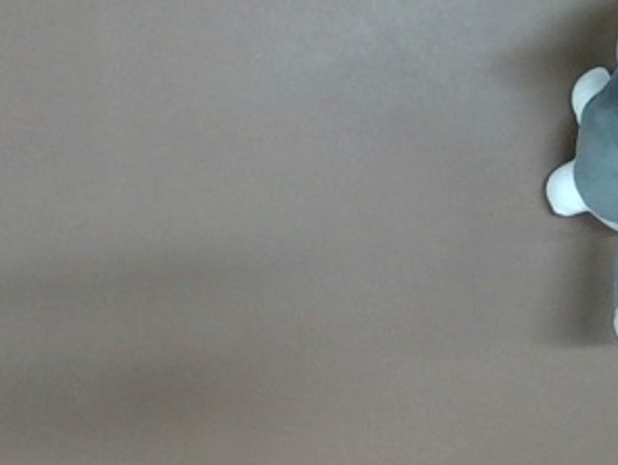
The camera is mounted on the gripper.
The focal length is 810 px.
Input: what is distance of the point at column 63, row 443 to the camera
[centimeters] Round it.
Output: About 65 cm
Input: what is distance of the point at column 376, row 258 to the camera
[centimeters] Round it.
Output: About 64 cm
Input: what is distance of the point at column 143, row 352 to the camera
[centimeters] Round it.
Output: About 64 cm
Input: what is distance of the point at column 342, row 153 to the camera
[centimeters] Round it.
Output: About 63 cm
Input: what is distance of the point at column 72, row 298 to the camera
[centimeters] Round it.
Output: About 64 cm
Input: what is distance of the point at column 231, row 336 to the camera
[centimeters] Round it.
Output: About 64 cm
